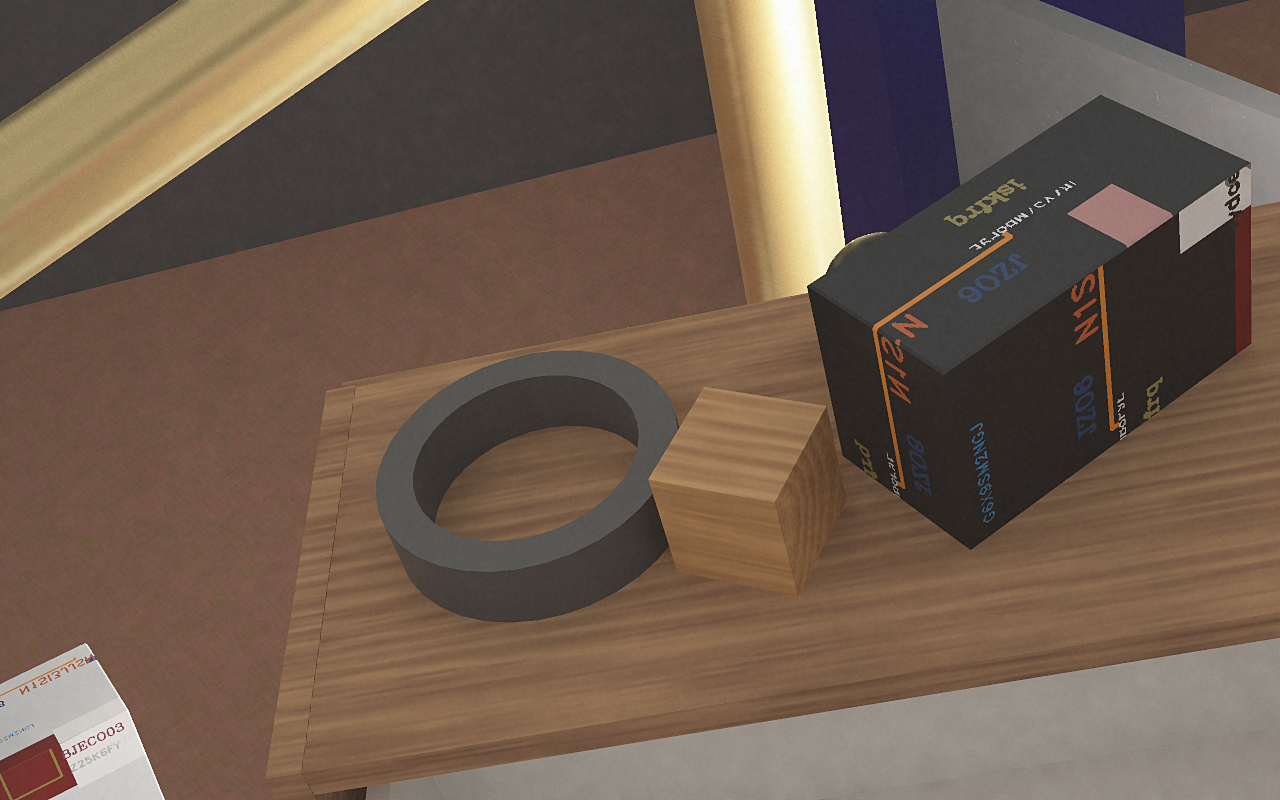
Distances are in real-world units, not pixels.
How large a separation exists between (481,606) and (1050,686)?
7.51 inches

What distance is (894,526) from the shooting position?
1.845 ft

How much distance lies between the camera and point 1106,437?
56.1cm

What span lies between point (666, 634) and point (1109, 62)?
0.783m

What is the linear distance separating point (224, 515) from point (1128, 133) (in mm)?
2351

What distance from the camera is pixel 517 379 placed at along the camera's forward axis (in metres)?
0.618

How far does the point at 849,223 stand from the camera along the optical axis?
7.480 ft

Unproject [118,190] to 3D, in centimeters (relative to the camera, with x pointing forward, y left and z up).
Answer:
(76.7, 22.1, 8.9)

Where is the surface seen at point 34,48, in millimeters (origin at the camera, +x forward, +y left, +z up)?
(2989, 999, 580)

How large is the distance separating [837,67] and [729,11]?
1.235 meters

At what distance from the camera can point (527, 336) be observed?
114.87 inches

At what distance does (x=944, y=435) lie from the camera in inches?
20.47

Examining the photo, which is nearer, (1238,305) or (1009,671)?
(1009,671)

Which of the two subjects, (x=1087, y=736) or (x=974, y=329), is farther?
(x=1087, y=736)

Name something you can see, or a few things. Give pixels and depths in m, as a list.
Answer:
- box [1037,314]: 0.512 m
- cube [749,489]: 0.529 m

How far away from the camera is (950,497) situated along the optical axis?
0.539m

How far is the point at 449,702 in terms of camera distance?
0.550m

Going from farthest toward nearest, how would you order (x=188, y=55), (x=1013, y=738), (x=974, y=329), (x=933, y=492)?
(x=188, y=55), (x=1013, y=738), (x=933, y=492), (x=974, y=329)
